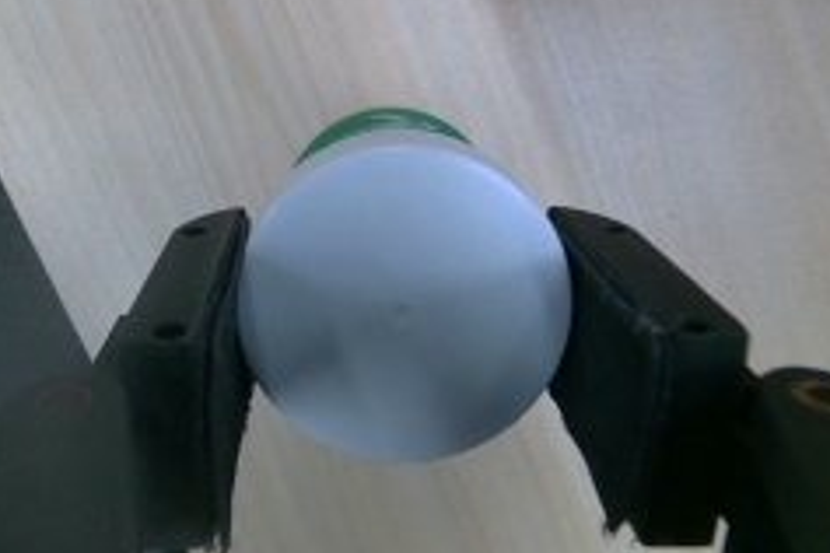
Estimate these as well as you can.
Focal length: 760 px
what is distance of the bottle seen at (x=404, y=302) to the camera 88 mm.
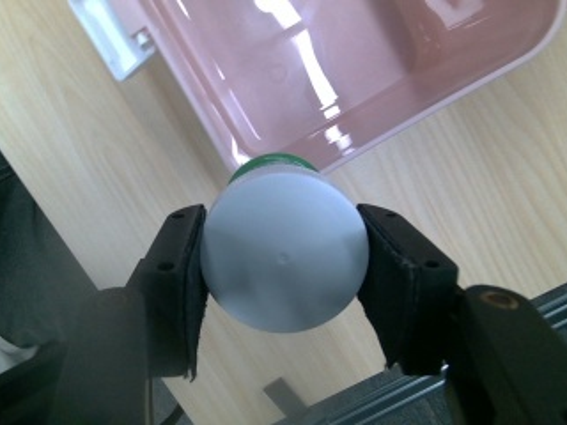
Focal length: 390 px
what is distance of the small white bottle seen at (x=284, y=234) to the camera 88 mm.
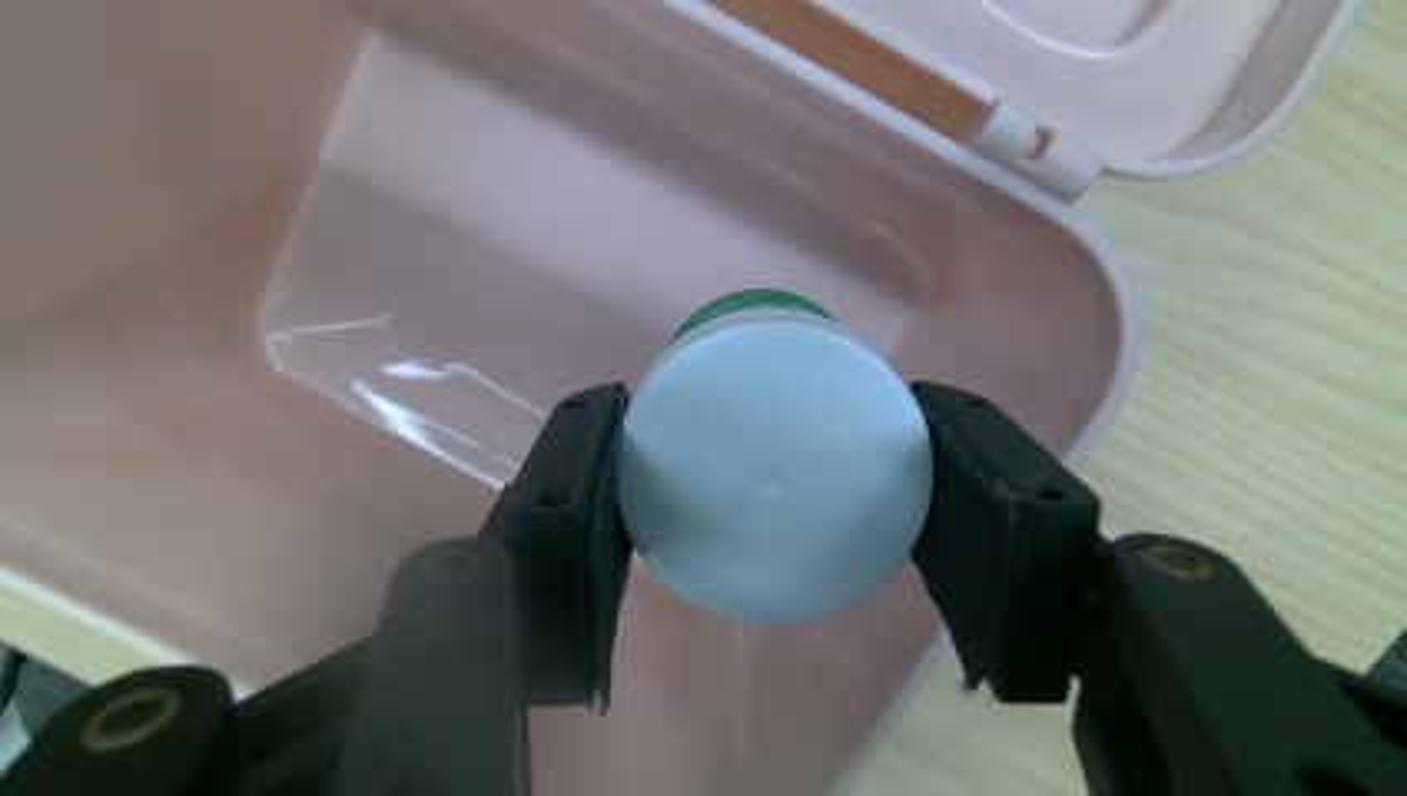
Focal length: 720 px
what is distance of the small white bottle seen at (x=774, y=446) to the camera 88 mm.
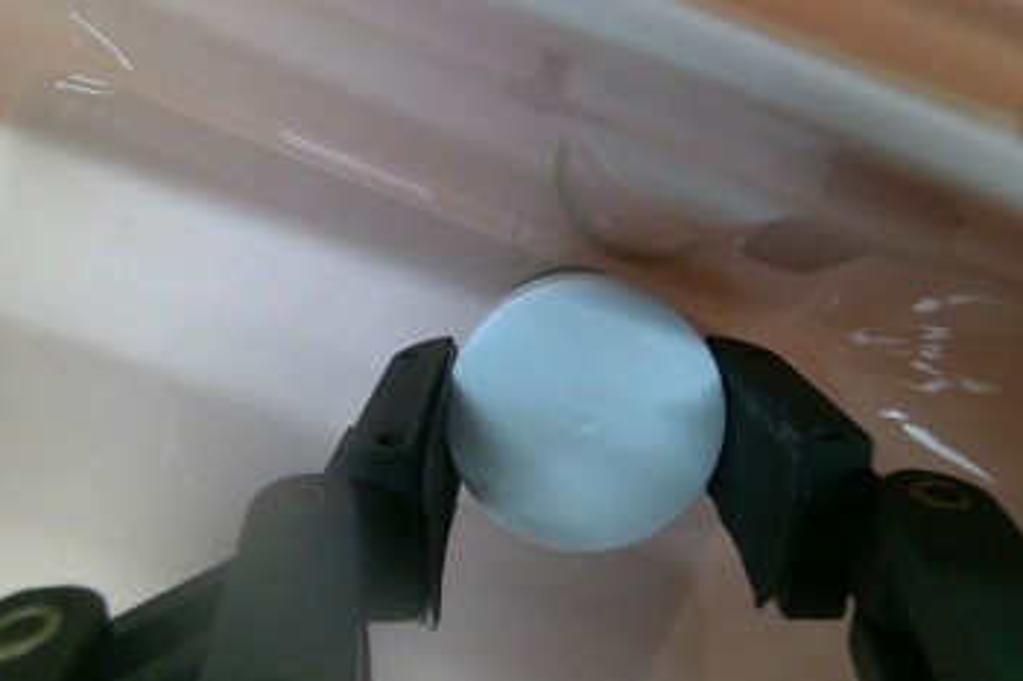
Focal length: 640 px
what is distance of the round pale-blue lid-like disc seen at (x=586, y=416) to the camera 89 mm.
